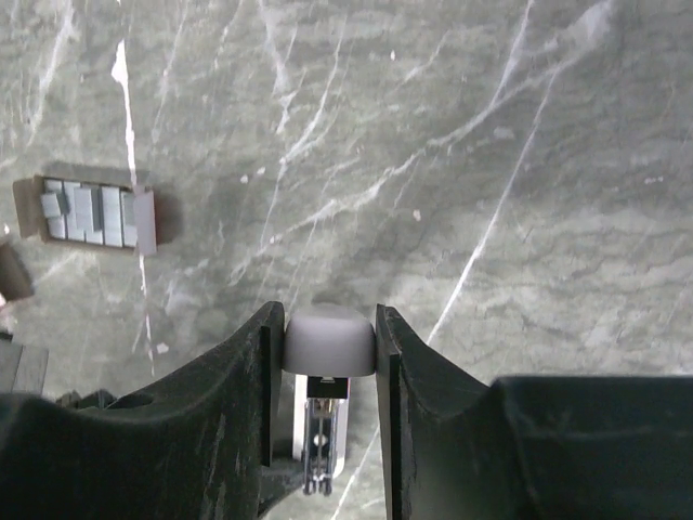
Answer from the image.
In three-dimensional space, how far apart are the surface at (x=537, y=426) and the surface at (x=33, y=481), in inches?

1.6 inches

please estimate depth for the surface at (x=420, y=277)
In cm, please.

23.9 centimeters

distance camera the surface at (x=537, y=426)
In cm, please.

3.5 centimeters

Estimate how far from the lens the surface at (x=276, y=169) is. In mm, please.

245 millimeters

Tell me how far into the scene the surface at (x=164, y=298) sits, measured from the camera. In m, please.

0.284 meters

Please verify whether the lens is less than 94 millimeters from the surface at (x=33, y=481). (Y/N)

Y

